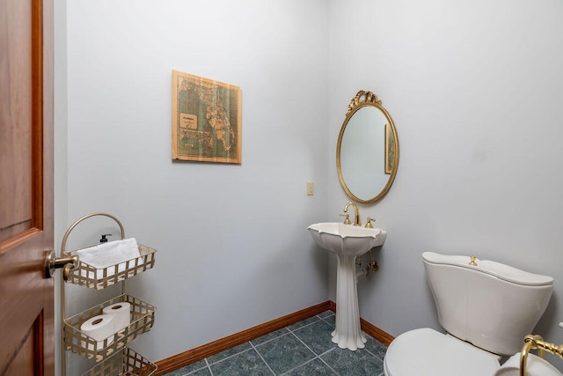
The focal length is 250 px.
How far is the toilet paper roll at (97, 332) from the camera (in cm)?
111.9
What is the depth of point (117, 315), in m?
1.197
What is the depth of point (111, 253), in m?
1.171
